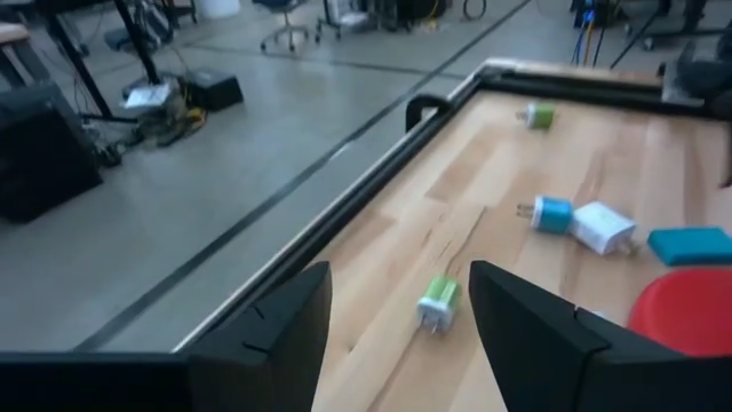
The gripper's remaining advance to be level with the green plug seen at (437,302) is 16.0 centimeters.
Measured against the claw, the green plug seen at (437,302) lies right.
